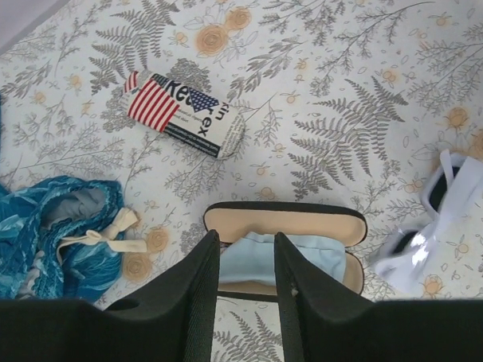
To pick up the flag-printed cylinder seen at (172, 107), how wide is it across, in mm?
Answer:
About 56 millimetres.
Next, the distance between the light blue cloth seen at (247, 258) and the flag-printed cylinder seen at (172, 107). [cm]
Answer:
I get 18.3 centimetres.
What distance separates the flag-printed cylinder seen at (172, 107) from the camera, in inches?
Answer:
That's 14.7 inches.
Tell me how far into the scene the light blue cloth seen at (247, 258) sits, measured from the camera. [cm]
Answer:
I'd estimate 35.4 centimetres.
